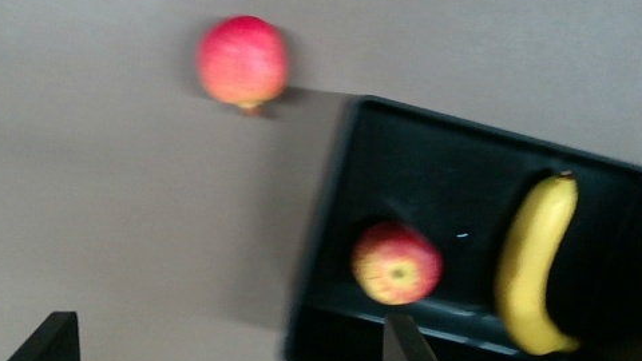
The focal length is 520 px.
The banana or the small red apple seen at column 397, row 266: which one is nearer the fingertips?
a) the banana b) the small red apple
b) the small red apple
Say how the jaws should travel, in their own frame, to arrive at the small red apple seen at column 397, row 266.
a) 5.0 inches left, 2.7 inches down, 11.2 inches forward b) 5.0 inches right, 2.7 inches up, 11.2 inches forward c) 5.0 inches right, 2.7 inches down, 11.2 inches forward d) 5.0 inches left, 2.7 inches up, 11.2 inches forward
c) 5.0 inches right, 2.7 inches down, 11.2 inches forward
